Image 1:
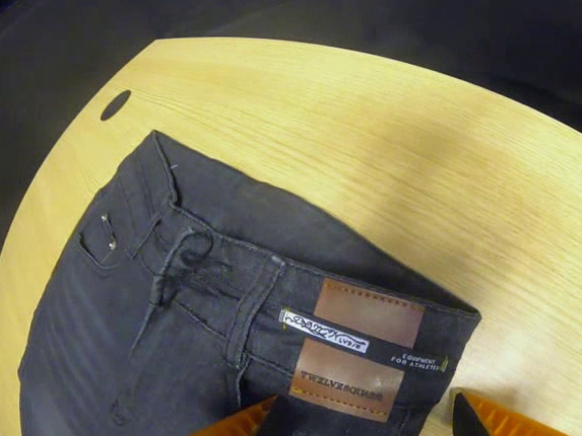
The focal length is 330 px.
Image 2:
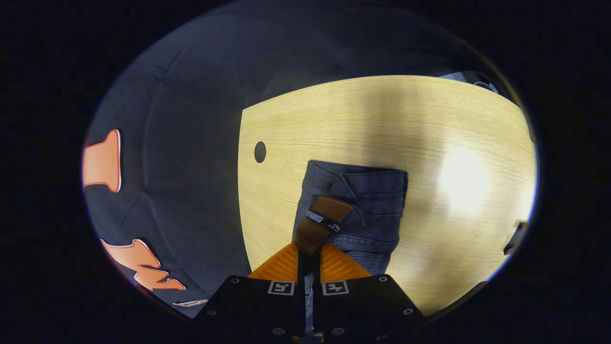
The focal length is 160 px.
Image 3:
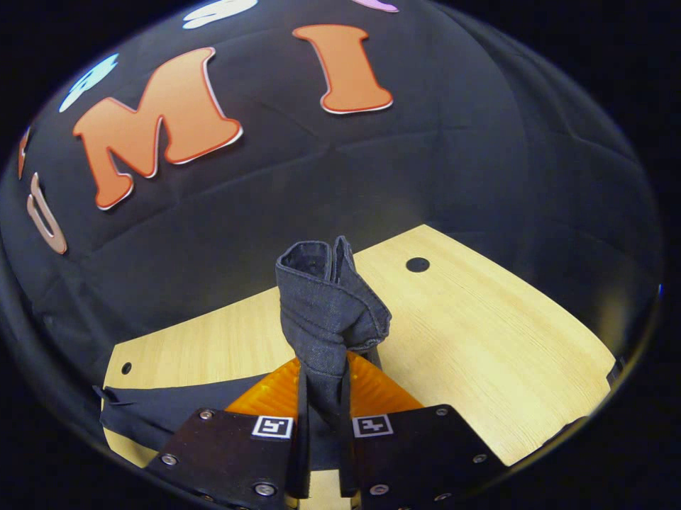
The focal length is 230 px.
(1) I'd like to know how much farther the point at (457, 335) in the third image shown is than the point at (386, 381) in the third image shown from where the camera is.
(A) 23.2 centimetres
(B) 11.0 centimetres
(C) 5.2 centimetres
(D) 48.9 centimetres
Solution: A
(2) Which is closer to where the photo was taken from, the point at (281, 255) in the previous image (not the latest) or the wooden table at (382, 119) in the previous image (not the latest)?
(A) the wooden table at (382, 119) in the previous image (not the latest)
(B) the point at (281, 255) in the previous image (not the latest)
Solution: B
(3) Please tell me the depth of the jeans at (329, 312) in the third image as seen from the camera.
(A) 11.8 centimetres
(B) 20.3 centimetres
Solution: A
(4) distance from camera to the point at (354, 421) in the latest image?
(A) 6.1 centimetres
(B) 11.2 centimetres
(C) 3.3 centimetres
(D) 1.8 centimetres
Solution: A
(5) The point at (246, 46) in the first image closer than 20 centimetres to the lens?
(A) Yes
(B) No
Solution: B
